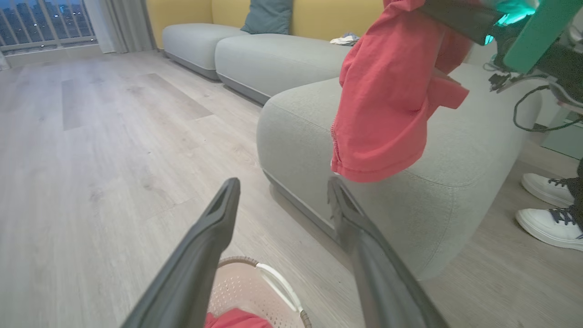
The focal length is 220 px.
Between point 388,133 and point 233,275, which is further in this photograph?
point 233,275

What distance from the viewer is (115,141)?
1.065 m

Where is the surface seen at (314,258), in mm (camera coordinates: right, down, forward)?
(68, 276, 600)

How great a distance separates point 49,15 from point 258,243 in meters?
3.878

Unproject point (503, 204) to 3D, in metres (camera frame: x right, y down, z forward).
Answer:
(0.783, 0.178, 0.784)

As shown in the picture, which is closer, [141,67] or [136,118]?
[136,118]

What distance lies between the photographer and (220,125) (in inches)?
48.43

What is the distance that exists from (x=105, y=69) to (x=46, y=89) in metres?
0.647

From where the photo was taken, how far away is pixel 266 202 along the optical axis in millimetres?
764

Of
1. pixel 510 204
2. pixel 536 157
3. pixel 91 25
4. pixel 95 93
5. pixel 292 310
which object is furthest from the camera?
pixel 91 25

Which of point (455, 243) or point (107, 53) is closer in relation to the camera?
point (455, 243)

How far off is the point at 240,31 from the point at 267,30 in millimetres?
229

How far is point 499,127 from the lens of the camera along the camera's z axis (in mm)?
483

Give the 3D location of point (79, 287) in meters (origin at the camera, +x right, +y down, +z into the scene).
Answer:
(-0.507, 0.318, 0.507)

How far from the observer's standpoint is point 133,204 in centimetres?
73.5

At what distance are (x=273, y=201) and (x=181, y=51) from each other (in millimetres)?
2012

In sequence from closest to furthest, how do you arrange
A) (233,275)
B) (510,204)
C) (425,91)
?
(425,91), (233,275), (510,204)

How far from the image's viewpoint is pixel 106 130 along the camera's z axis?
45.43 inches

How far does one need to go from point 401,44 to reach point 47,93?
8.046ft

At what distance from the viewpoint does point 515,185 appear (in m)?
0.876

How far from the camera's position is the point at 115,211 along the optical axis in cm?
71.0

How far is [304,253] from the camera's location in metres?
0.611

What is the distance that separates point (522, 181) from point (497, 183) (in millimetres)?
694
